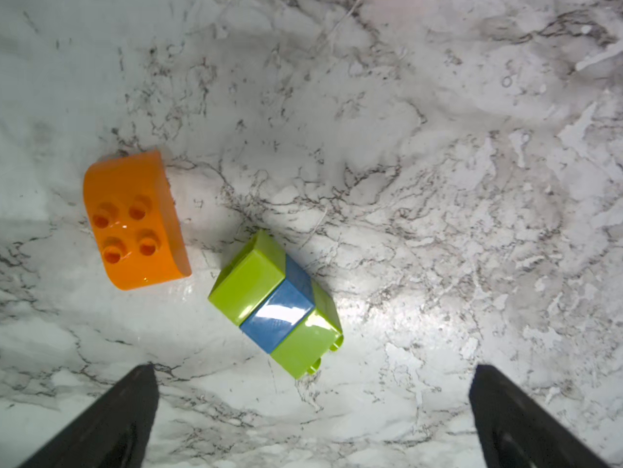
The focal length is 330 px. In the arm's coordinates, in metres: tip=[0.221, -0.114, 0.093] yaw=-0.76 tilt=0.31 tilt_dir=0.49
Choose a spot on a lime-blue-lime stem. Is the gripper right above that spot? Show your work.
Lime-blue-lime stem: at (274, 304)
Going straight down, the gripper lands at: (296, 297)
Gap right in the picture ≈ -0.010 m
Gap up in the picture ≈ -0.003 m
Picture right, in the arm's axes = (cos(yaw), sin(yaw)) = (cos(-0.76), sin(-0.76)) = (0.725, -0.689)
Picture up, in the arm's axes = (-sin(yaw), cos(yaw)) = (0.689, 0.725)
Move = gap right * picture right + gap up * picture up = -0.010 * (0.725, -0.689) + (-0.003) * (0.689, 0.725) = (-0.009, 0.005) m
Target = tip + move = (0.221, -0.114) + (-0.009, 0.005) = (0.212, -0.109) m
Distance to move = sqrt((-0.009)^2 + 0.005^2) = 0.010 m
Lined up (within 0.02 m)? 0.010 < 0.02, so yes
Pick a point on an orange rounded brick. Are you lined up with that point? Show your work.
Orange rounded brick: at (133, 222)
Going straight down, the gripper lands at: (296, 297)
Gap right in the picture ≈ -0.072 m
Gap up in the picture ≈ 0.031 m
Picture right, in the arm's axes = (cos(yaw), sin(yaw)) = (cos(-0.76), sin(-0.76)) = (0.725, -0.689)
Picture up, in the arm's axes = (-sin(yaw), cos(yaw)) = (0.689, 0.725)
Move = gap right * picture right + gap up * picture up = -0.072 * (0.725, -0.689) + 0.031 * (0.689, 0.725) = (-0.031, 0.072) m
Target = tip + move = (0.221, -0.114) + (-0.031, 0.072) = (0.190, -0.042) m
Distance to move = sqrt((-0.031)^2 + 0.072^2) = 0.078 m
Lined up (within 0.02 m)? 0.078 >= 0.02, so no
